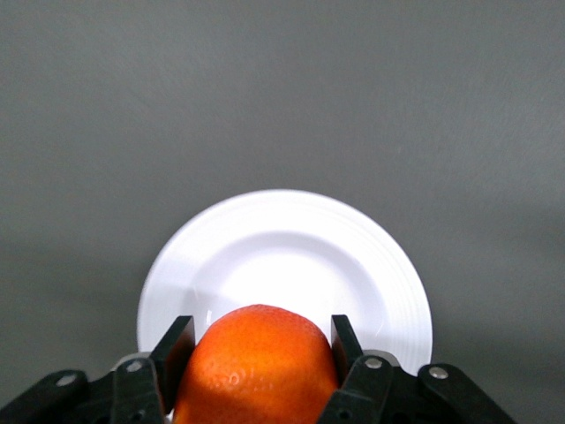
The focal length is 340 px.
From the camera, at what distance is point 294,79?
0.280 metres

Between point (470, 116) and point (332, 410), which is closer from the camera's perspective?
point (332, 410)

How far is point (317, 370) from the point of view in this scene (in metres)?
0.123

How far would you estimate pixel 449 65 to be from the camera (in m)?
0.271

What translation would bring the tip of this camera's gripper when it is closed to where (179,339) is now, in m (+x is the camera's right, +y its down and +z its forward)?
(-0.032, -0.012, -0.026)

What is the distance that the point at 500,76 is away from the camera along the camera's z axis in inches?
10.60

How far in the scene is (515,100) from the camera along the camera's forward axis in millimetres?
270

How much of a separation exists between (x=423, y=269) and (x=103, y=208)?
27.8 cm

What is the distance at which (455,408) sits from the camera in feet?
0.295

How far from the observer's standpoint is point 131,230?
297 millimetres

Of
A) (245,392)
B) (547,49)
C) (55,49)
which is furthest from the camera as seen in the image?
(55,49)

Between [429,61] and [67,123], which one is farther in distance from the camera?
[67,123]

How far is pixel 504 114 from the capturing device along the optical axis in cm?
27.1

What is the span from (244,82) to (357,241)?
15.9 cm

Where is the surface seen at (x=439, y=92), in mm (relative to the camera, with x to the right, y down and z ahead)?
(124, -99, 273)

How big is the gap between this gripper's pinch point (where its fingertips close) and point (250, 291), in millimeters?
117

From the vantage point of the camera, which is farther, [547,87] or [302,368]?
[547,87]

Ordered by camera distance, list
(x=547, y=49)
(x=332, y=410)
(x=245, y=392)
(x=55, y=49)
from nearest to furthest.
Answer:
(x=332, y=410)
(x=245, y=392)
(x=547, y=49)
(x=55, y=49)

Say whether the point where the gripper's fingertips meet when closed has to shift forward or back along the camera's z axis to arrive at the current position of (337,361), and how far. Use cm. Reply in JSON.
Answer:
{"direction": "back", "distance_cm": 2.7}

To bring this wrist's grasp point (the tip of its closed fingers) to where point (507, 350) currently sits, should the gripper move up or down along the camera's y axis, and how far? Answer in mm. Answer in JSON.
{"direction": "down", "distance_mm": 49}

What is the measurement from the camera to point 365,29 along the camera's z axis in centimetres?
27.4

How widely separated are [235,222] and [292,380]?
15.6cm

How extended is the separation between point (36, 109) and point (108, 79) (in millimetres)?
70

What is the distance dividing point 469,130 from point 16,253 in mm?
405

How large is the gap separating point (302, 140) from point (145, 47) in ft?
0.509

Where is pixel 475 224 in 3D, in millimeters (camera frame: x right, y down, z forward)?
(155, 7, 277)

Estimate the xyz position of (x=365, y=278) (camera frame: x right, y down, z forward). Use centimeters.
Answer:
(6.2, 4.9, 26.4)
